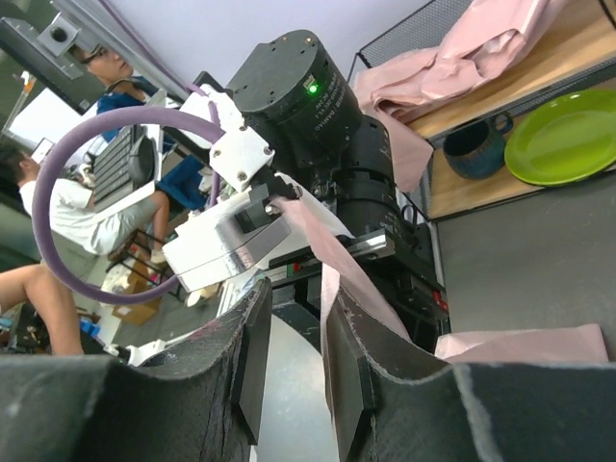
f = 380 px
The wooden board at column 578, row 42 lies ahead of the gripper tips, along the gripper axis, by 12 inches.
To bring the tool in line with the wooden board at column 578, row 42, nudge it right.
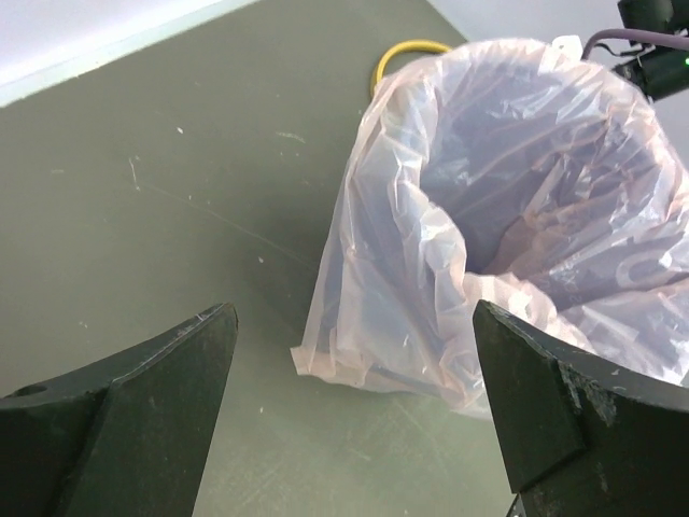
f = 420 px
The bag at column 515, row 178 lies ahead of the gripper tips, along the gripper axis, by 8 inches.
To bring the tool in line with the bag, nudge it right.
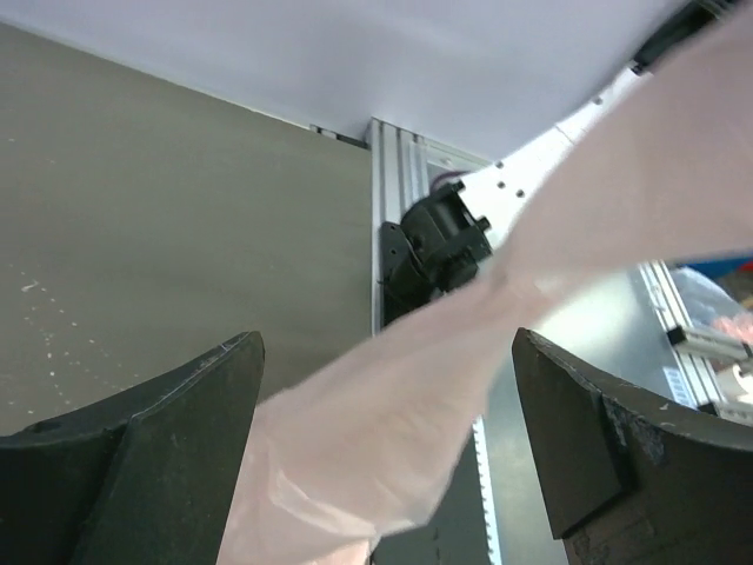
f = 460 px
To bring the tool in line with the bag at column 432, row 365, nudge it right.
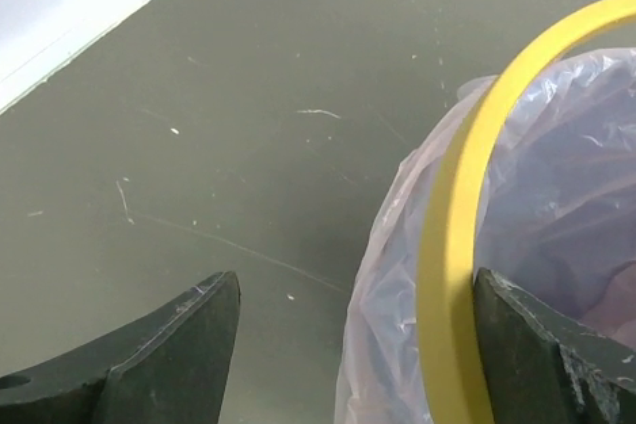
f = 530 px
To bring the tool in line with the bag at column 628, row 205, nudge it right.
